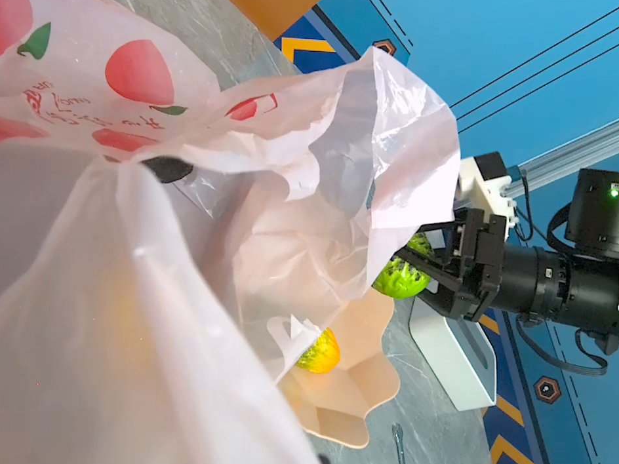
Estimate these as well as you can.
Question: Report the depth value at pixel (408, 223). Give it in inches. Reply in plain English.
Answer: Close to 7.8 in.

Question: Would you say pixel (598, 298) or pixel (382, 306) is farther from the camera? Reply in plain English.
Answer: Pixel (382, 306) is the farther one.

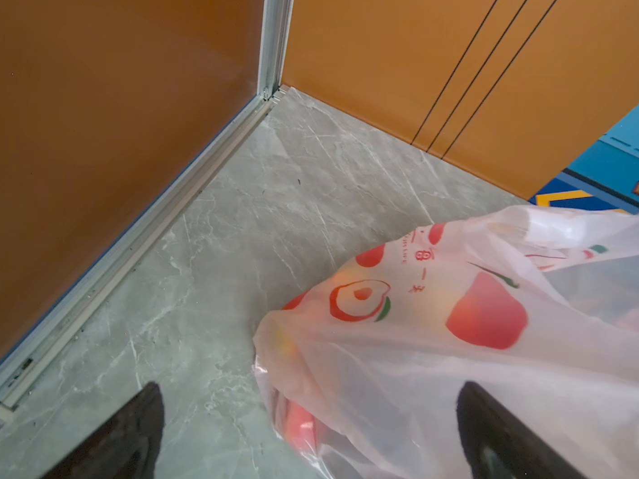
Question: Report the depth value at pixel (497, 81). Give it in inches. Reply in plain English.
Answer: Close to 20.9 in.

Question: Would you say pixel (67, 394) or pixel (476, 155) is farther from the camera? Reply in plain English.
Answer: Pixel (476, 155) is the farther one.

